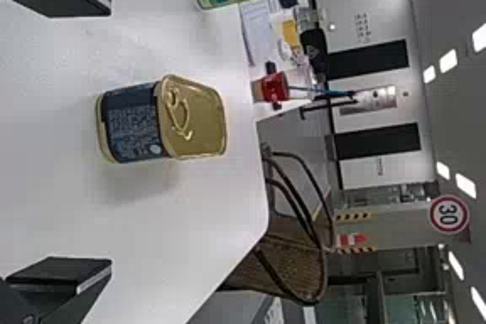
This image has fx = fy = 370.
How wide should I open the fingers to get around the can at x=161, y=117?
about 4.6 cm

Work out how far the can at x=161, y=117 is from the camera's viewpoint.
about 22.5 cm

